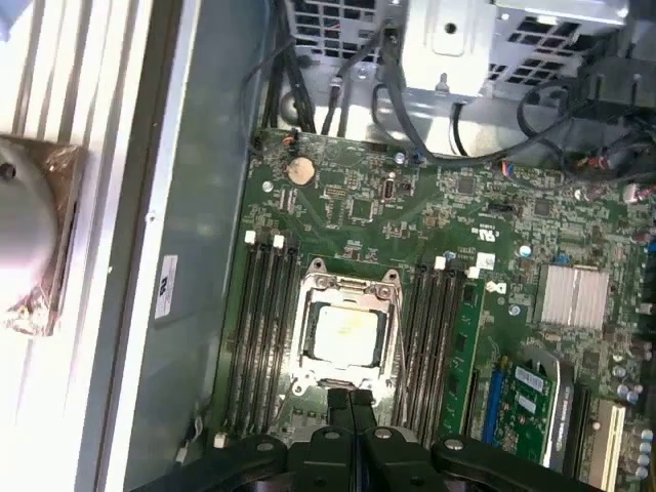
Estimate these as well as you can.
Query: Range to the cpu cover near (308, 330)?
Result: 0.30 m.
Query: How much distance lies between the cpu cover near (308, 330) and the surface at (138, 171), point to point?
Result: 0.18 m.
Query: How much farther from the viewer is the surface at (502, 431) than the surface at (592, 52)?
Result: 0.05 m.
